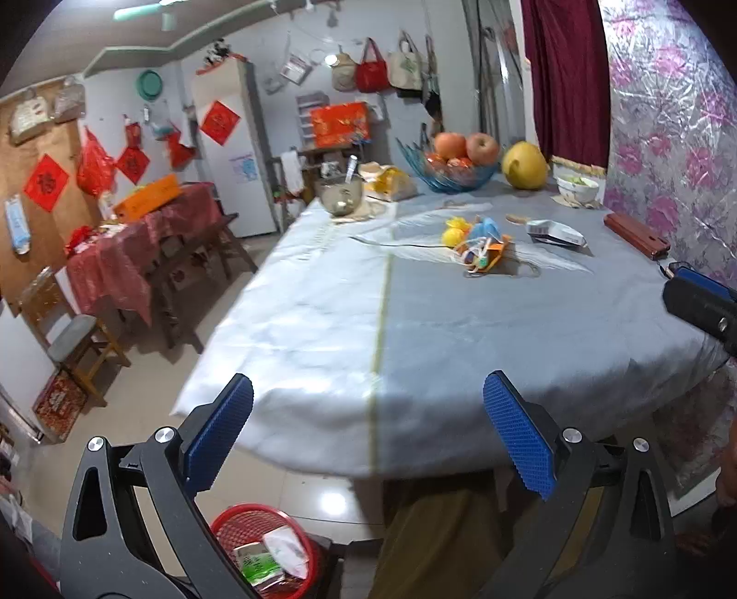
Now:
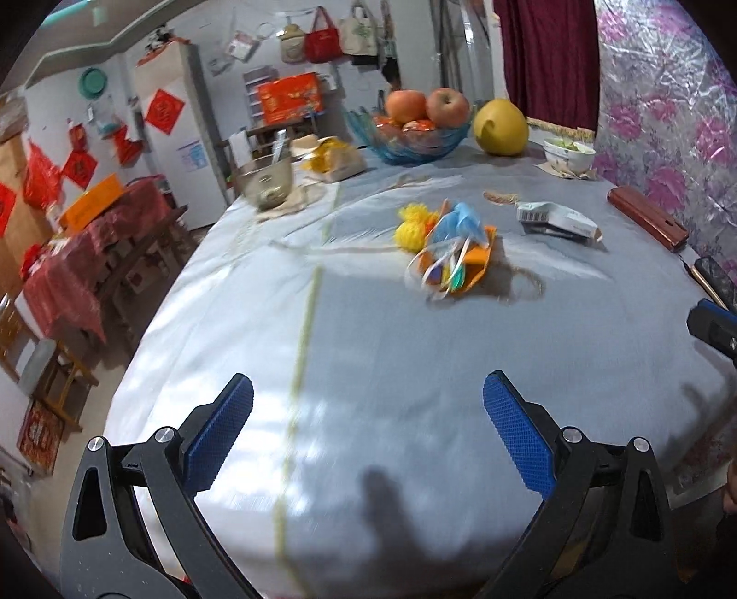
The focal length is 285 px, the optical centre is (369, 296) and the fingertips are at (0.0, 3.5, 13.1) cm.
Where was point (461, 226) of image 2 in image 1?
[486, 230]
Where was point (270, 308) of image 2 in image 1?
[357, 275]
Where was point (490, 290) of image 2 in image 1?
[503, 271]
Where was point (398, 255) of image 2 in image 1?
[445, 249]
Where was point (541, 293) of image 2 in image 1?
[538, 276]
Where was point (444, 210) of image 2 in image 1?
[475, 221]
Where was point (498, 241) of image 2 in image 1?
[512, 245]
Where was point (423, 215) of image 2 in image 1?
[461, 225]
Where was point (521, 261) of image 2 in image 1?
[526, 257]
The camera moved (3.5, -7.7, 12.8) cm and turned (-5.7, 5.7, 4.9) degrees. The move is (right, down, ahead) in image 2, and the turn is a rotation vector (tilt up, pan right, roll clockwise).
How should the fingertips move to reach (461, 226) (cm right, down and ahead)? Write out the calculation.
In image 1: (486, 230)
Lens distortion: too large to triangulate
Estimated depth ~ 22.5 cm
Right of the camera ~ 7.7 cm
Down from the camera ~ -5.8 cm
Offset = (right, down, depth) - fingertips = (7.7, -5.8, 22.5) - (0.0, 3.5, 13.1) = (7.7, -9.3, 9.4) cm
Would closing now pinch that exact spot? no
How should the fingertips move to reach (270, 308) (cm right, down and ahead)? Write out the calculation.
In image 1: (357, 275)
Lens distortion: small
With the camera's turn undone = (357, 275) rotated by (5.7, -5.7, -4.9) degrees = (325, 248)
Shift in y = 248 - 308 = -60 px
Pixels from centre = 248 - 296 = -48 px
Depth = (focal length * move down - pixels from centre * move ahead) / shift = (285 * (-7.7) - (-48) * 12.8) / (-60) = (-2194.5 - (-614.4)) / (-60) = -1580.1 / (-60) = 26.3 cm
Right of the camera ~ -9.6 cm
Down from the camera ~ 1.2 cm
Offset = (right, down, depth) - fingertips = (-9.6, 1.2, 26.3) - (0.0, 3.5, 13.1) = (-9.6, -2.3, 13.2) cm
Would closing now pinch that exact spot? no
